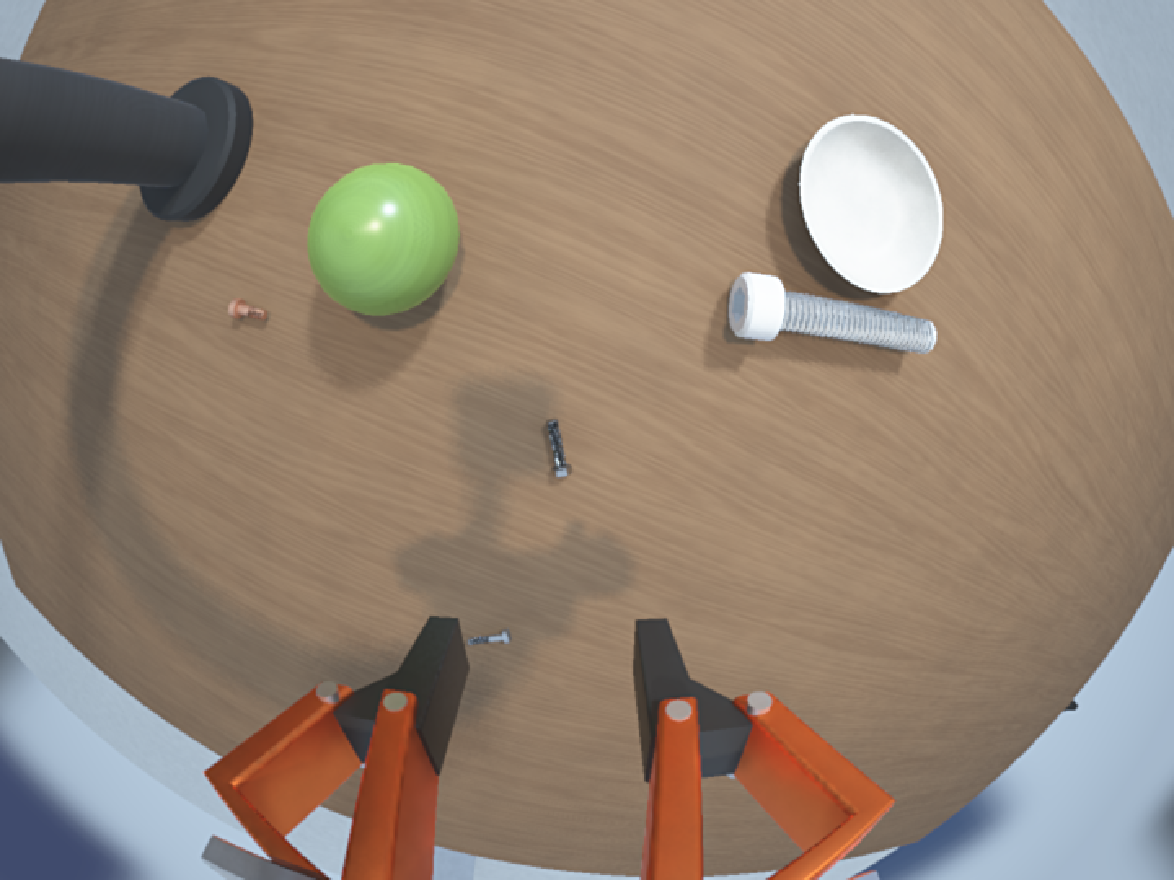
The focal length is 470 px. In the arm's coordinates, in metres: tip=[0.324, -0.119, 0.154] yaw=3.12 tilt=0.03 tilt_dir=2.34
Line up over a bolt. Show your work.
Bolt: at (558, 450)
Going straight down, the gripper lands at: (561, 441)
Error right in the picture ≈ -0.001 m
Error up in the picture ≈ -0.002 m
Picture right, in the arm's axes = (cos(yaw), sin(yaw)) = (cos(3.12), sin(3.12)) = (-1.000, 0.022)
Picture up, in the arm's axes = (-sin(yaw), cos(yaw)) = (-0.022, -1.000)
Move = error right × picture right + error up × picture up = -0.001 × (-1.000, 0.022) + (-0.002) × (-0.022, -1.000) = (0.001, 0.002) m
Goal = tip + move = (0.324, -0.119) + (0.001, 0.002) = (0.325, -0.117) m
Distance to move = √(0.001² + 0.002²) = 0.002 m
Lined up before moving (within 0.02 m)? 0.002 < 0.02, so yes
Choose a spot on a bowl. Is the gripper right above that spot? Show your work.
Bowl: at (871, 202)
Going straight down, the gripper lands at: (561, 441)
Error right in the picture ≈ 0.168 m
Error up in the picture ≈ 0.134 m
Picture right, in the arm's axes = (cos(yaw), sin(yaw)) = (cos(3.12), sin(3.12)) = (-1.000, 0.022)
Picture up, in the arm's axes = (-sin(yaw), cos(yaw)) = (-0.022, -1.000)
Move = error right × picture right + error up × picture up = 0.168 × (-1.000, 0.022) + 0.134 × (-0.022, -1.000) = (-0.171, -0.130) m
Goal = tip + move = (0.324, -0.119) + (-0.171, -0.130) = (0.153, -0.249) m
Distance to move = √((-0.171)² + (-0.130)²) = 0.215 m
Lined up (within 0.02 m)? 0.215 ≥ 0.02, so no
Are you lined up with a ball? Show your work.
Ball: at (383, 238)
Going straight down, the gripper lands at: (561, 441)
Error right in the picture ≈ -0.059 m
Error up in the picture ≈ 0.102 m
Picture right, in the arm's axes = (cos(yaw), sin(yaw)) = (cos(3.12), sin(3.12)) = (-1.000, 0.022)
Picture up, in the arm's axes = (-sin(yaw), cos(yaw)) = (-0.022, -1.000)
Move = error right × picture right + error up × picture up = -0.059 × (-1.000, 0.022) + 0.102 × (-0.022, -1.000) = (0.057, -0.103) m
Goal = tip + move = (0.324, -0.119) + (0.057, -0.103) = (0.381, -0.222) m
Distance to move = √(0.057² + (-0.103)²) = 0.118 m
Lined up (within 0.02 m)? 0.118 ≥ 0.02, so no
